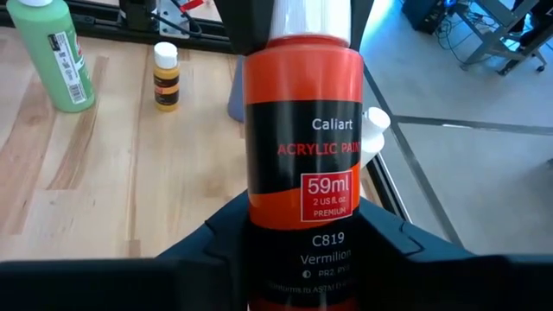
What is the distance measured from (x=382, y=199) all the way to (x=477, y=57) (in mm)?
3119

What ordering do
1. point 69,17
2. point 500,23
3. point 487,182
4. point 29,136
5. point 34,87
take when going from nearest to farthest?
point 69,17 < point 29,136 < point 34,87 < point 487,182 < point 500,23

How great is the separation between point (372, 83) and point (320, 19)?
2.30 m

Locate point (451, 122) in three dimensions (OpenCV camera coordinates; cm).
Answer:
(137.7, -23.9, 217.9)

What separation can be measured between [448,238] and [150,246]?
5.489 ft

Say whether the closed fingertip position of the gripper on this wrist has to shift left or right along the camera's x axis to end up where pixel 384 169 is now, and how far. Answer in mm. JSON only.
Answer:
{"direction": "right", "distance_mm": 167}

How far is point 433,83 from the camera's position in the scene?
2.45m

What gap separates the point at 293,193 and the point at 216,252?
0.073 ft

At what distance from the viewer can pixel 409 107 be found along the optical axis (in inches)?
84.07

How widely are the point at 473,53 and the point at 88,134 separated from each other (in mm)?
3419

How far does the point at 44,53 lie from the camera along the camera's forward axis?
0.30 metres

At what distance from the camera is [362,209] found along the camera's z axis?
8.3 cm

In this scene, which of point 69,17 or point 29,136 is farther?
point 29,136

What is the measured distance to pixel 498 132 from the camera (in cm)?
228.7

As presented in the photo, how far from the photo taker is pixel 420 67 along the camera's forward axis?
2.56 metres

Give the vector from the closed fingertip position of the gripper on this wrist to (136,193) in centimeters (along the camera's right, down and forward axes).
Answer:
(-17.7, 3.1, 22.7)

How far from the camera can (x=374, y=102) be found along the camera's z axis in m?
2.05

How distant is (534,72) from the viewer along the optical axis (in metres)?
3.23

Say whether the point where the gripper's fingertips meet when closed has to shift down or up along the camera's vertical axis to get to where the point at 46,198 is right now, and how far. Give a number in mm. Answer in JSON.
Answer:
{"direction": "down", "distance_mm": 31}

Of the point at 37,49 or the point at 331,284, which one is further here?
the point at 37,49

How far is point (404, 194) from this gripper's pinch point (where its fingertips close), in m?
1.69

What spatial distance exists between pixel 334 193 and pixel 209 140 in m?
0.36

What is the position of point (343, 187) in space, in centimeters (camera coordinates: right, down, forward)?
(1.7, 0.9, 7.2)

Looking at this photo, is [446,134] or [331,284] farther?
[446,134]

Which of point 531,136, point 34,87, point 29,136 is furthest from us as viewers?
point 531,136

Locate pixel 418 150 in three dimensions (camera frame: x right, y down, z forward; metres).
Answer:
(0.963, -0.014, 1.878)

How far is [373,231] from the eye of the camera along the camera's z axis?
0.07 m
